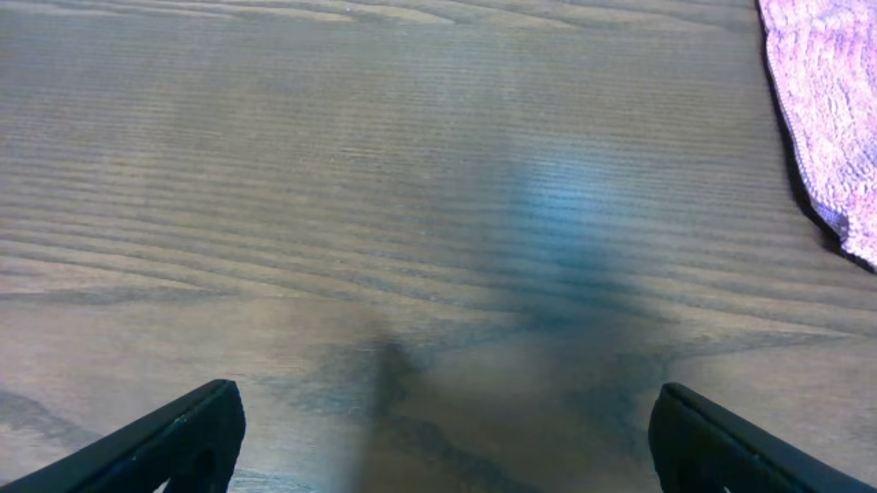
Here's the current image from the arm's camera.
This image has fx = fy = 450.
How far forward is the purple cloth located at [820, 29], measured from the fingertips along where the gripper points? Answer: 8.3 inches in the pointing direction.
Determine the vertical component, in the gripper camera image, of the purple cloth's offset from the gripper's pointing line. Answer: Roughly 2.9 inches up.
Tell me whether the purple cloth is left or right of the end effector. Answer: Right, that's it.
